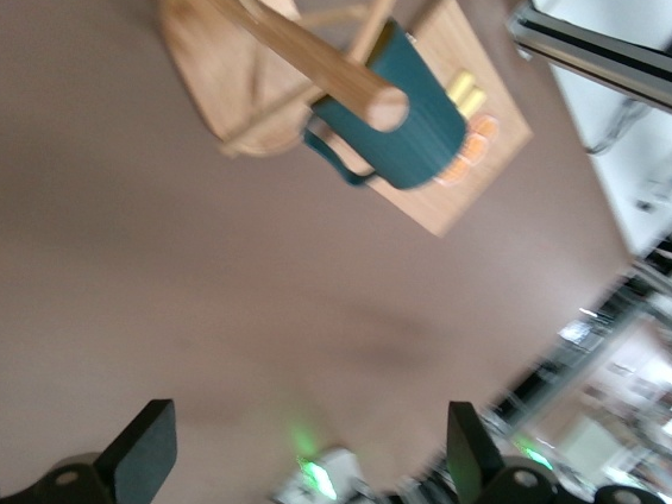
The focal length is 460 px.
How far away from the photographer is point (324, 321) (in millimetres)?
844

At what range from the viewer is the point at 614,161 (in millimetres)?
1039

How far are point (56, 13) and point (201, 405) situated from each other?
0.635 m

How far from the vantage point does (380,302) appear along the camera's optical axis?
2.948 ft

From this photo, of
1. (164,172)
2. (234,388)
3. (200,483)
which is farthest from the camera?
(200,483)

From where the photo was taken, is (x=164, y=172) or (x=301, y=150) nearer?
(x=164, y=172)

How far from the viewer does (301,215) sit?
659 millimetres

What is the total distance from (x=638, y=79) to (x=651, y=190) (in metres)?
0.859

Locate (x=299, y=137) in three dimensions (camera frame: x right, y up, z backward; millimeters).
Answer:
(-46, 143, -576)

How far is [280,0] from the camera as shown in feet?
1.491

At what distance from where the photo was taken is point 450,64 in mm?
604

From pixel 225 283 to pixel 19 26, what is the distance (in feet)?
1.246

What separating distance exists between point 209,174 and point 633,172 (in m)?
1.066

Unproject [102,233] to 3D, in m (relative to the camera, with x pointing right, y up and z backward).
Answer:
(-0.264, 0.021, -0.521)

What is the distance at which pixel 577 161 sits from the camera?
95.3cm

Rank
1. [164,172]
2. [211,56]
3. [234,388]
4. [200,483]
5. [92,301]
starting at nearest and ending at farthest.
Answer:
[211,56]
[164,172]
[92,301]
[234,388]
[200,483]

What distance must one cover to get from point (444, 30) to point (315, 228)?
12.42 inches

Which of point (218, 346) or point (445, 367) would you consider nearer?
point (218, 346)

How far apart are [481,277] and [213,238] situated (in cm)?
66.6

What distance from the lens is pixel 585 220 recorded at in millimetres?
1148

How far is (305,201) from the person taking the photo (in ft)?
2.119

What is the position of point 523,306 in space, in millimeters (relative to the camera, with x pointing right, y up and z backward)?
(528, -152, -1286)

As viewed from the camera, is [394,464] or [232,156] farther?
[394,464]
